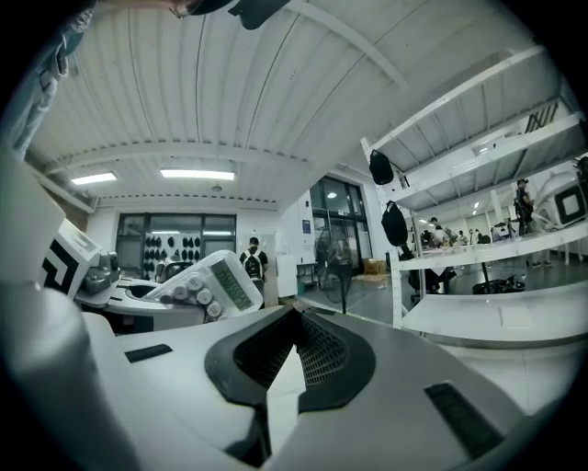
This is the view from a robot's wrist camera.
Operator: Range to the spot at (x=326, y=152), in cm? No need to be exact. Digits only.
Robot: 204
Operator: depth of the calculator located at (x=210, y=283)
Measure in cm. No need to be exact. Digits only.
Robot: 14
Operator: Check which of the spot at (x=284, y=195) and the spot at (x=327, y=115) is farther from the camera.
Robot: spot at (x=284, y=195)
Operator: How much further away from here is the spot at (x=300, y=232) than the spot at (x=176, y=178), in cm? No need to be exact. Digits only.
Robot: 199
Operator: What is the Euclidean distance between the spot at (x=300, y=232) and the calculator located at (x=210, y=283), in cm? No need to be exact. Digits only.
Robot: 407
